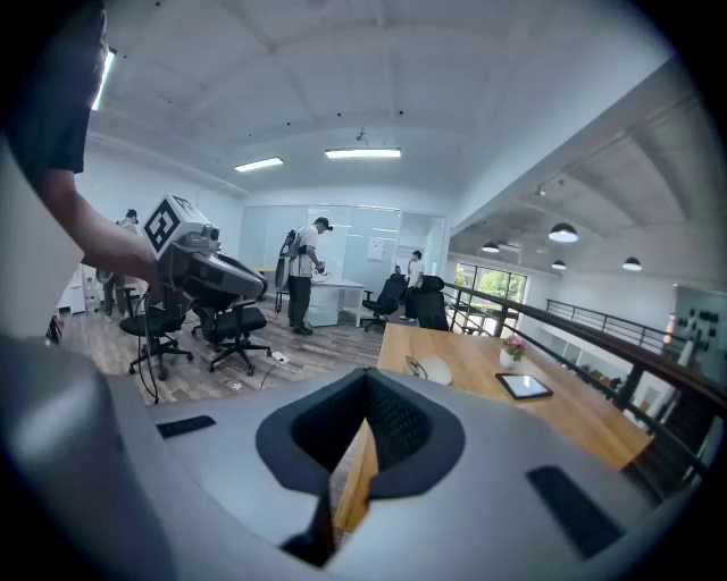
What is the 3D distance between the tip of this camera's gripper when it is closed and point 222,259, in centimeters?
25.5

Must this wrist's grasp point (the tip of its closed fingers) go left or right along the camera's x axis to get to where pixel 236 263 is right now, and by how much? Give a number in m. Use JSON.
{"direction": "left", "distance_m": 0.198}

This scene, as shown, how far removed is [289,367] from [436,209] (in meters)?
3.687

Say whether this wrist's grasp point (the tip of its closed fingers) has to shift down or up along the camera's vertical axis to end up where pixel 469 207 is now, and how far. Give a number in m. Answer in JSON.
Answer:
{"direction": "up", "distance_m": 1.350}

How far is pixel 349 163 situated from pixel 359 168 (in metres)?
0.264

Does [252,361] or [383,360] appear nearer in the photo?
[383,360]

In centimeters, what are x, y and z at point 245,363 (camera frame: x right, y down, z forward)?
(-121.5, 77.8, 144.2)

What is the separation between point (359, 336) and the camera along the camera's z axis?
2.597 meters

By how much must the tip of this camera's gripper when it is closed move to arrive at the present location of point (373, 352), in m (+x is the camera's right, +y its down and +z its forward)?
(0.096, 0.796, 2.031)

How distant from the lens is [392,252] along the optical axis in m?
3.551

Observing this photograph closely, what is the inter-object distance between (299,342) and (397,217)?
2997mm

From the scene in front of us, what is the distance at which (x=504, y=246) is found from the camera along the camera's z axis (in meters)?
4.549

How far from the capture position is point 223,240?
3.722 metres

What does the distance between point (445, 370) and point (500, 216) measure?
6.158 metres

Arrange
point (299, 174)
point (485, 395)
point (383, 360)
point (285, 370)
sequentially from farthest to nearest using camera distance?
1. point (299, 174)
2. point (285, 370)
3. point (383, 360)
4. point (485, 395)

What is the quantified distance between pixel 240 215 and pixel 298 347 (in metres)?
4.582

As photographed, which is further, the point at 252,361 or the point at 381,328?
the point at 381,328

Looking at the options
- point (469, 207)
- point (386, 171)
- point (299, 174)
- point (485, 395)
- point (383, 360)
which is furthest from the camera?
point (299, 174)

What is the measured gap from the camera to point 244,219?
415.2cm

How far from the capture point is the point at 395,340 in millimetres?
830

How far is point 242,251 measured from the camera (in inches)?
165.90

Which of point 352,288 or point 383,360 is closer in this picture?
point 383,360

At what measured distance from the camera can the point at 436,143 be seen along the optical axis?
240.8 centimetres

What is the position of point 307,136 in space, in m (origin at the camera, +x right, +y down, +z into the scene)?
(-1.125, -2.867, 2.558)

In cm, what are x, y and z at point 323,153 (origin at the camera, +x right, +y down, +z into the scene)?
(-92.0, -284.8, 307.2)

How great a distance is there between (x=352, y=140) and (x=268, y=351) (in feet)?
12.053

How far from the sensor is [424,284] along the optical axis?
5.627 feet
